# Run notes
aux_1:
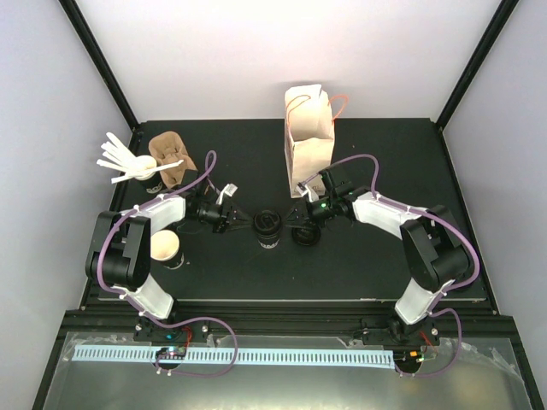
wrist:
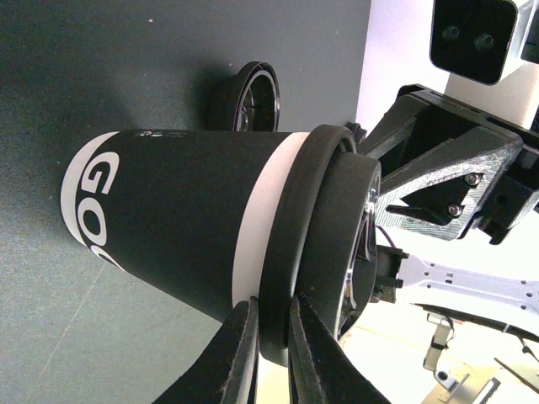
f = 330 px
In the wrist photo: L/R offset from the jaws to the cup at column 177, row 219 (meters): left 0.029
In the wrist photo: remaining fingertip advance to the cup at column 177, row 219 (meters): 0.017
